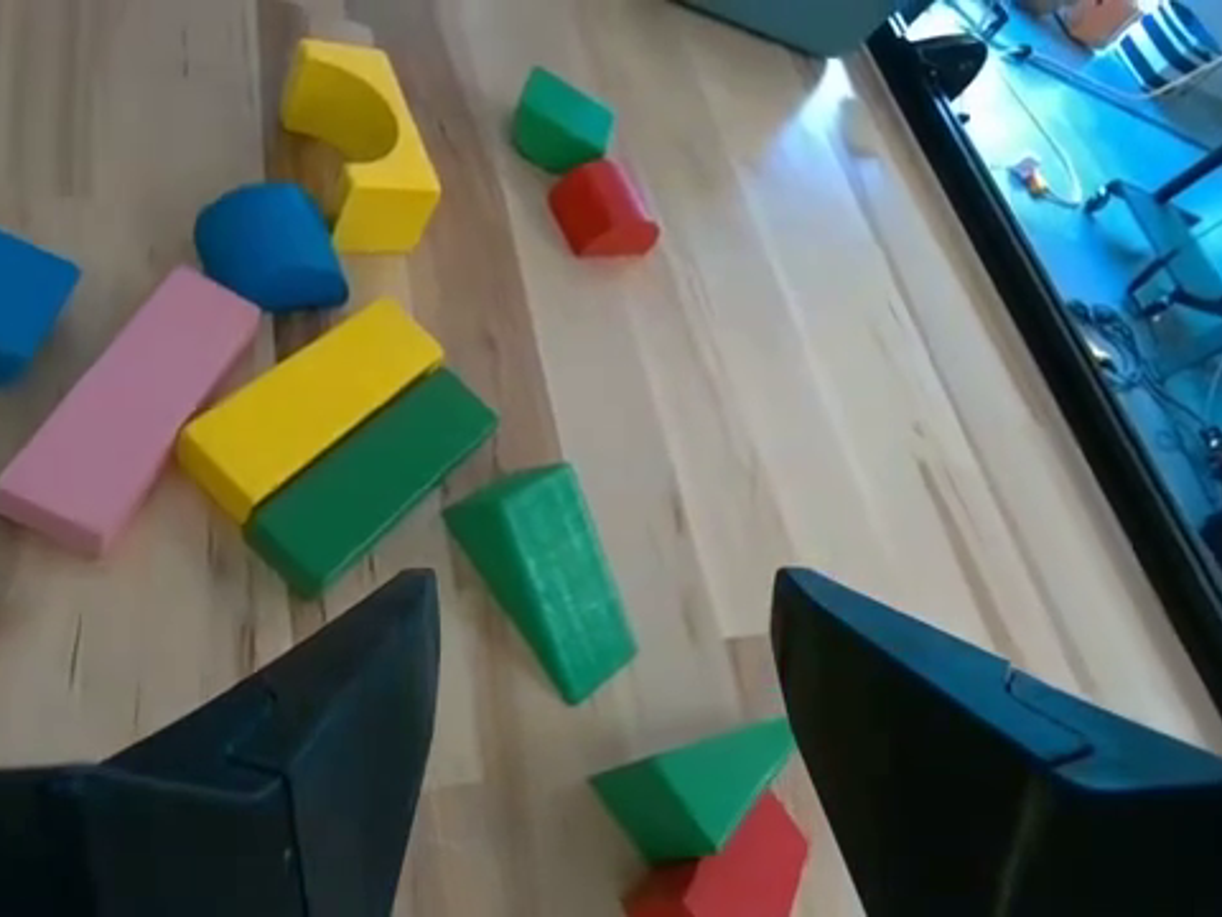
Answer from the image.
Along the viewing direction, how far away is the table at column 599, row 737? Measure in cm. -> 22.2 centimetres
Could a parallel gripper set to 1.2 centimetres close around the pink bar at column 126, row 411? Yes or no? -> no
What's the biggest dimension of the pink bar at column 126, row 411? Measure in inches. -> 3.0 inches
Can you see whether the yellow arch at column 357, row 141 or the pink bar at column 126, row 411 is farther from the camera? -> the yellow arch
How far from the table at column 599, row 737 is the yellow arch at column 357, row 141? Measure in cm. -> 20.0 centimetres
